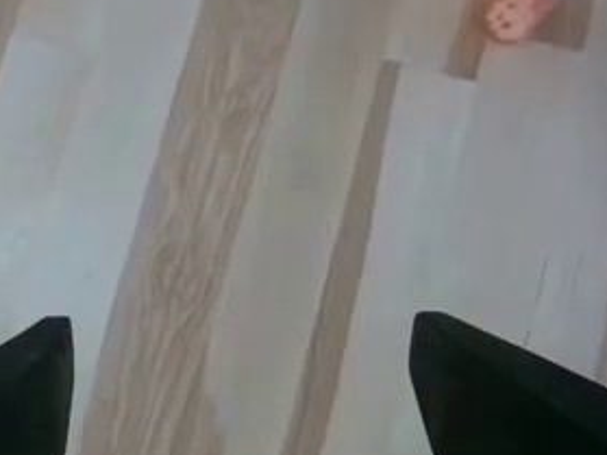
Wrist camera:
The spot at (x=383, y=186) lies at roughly 33.5 centimeters from the camera.
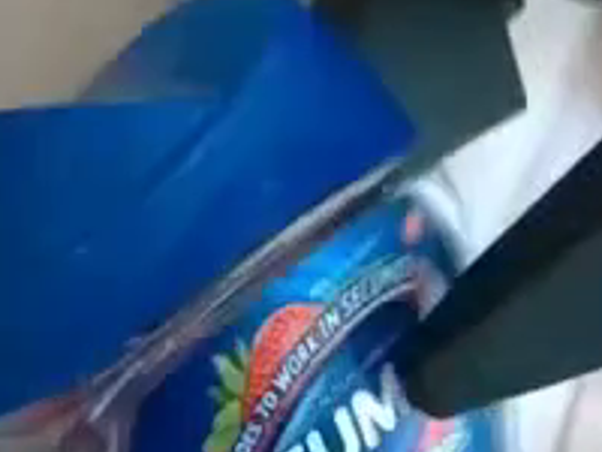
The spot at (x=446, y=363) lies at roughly 11.6 centimeters from the camera.
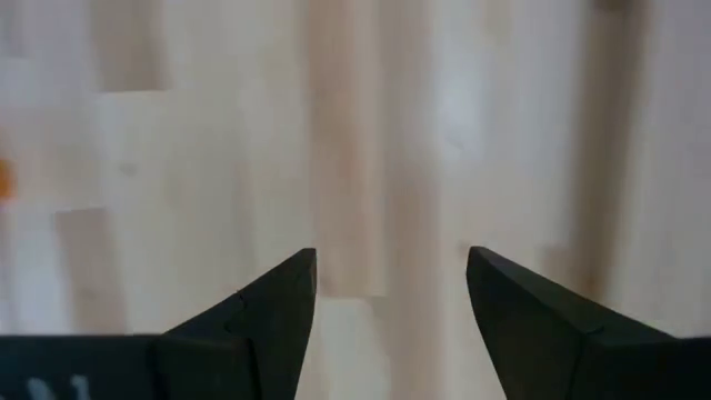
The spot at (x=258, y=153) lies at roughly 23.6 centimeters from the camera.
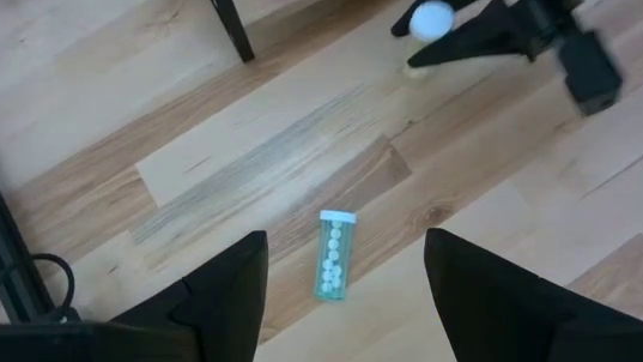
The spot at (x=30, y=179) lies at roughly 31.3 centimeters from the camera.
